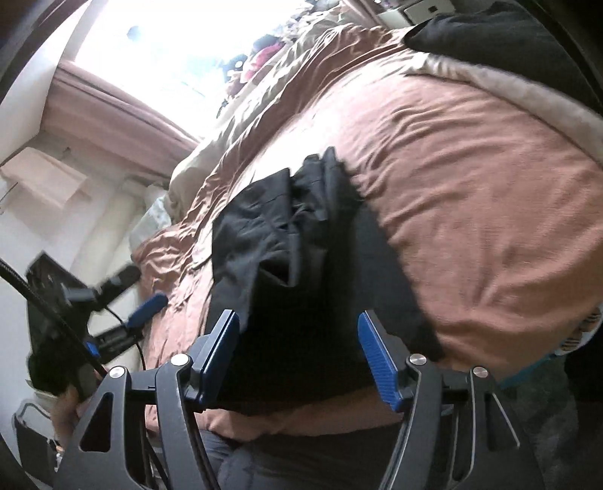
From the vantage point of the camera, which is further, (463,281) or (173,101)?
(173,101)

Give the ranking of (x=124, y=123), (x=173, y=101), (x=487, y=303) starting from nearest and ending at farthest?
1. (x=487, y=303)
2. (x=124, y=123)
3. (x=173, y=101)

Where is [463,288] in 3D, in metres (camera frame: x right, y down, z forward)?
(0.143, 0.030, 0.160)

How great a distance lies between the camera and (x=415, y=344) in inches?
6.43

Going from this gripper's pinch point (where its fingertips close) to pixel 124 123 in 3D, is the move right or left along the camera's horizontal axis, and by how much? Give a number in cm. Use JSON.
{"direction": "left", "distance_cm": 124.2}

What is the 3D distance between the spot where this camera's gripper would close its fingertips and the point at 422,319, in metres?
0.115

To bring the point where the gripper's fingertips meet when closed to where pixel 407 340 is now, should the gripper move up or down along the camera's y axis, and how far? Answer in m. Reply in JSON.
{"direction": "down", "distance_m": 0.035}

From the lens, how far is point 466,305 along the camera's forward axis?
0.500ft

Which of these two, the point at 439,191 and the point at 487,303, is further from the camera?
the point at 439,191

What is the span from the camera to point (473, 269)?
158mm

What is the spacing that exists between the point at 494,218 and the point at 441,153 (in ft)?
0.347

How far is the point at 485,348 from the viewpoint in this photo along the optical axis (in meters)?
0.126

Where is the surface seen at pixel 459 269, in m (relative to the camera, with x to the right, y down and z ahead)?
(0.144, 0.014, 0.169)

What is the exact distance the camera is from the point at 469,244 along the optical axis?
168mm

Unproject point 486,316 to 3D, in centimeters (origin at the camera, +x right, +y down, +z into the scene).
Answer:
(15.1, 5.0, 13.4)

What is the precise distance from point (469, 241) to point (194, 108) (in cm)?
266.5

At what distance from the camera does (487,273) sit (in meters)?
0.146

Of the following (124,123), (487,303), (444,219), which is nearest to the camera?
(487,303)

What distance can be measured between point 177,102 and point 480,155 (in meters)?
2.688

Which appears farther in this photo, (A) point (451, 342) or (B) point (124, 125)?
(B) point (124, 125)

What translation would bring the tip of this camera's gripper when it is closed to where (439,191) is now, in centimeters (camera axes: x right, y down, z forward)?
(15.1, -10.3, 7.8)

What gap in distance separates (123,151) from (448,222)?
6.379 ft

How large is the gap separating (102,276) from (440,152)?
169.0cm

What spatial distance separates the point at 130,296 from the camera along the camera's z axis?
1.144m

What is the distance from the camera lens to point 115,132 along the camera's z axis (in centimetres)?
113.7

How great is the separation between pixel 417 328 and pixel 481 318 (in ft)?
0.190

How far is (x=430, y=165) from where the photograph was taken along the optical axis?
8.77 inches
